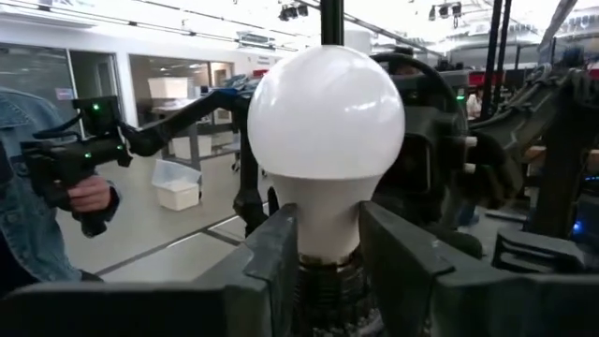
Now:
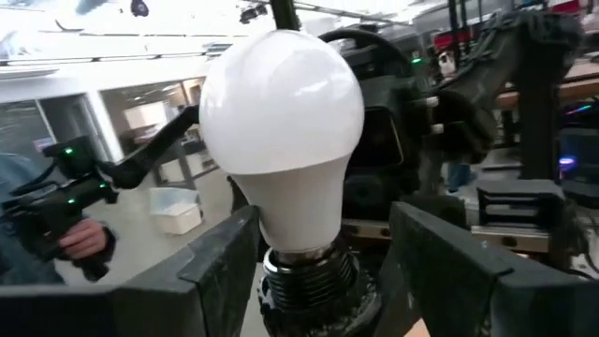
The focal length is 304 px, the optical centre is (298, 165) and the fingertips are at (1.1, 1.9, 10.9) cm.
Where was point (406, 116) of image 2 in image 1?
[441, 149]
